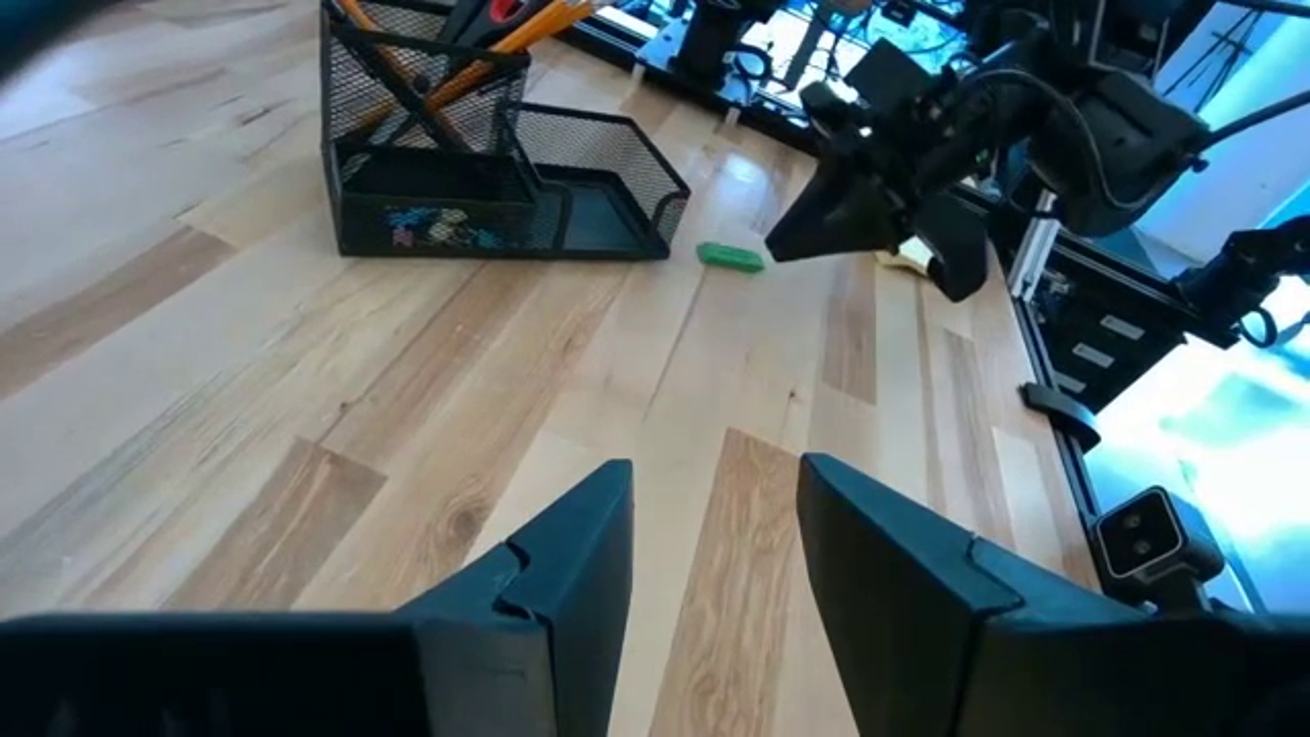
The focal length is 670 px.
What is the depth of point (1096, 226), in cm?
36.4
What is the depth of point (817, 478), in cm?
9.5
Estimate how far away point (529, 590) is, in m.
0.063
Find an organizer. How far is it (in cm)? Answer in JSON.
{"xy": [488, 177], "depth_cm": 41.8}
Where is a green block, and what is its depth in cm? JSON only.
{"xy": [729, 256], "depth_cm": 48.6}
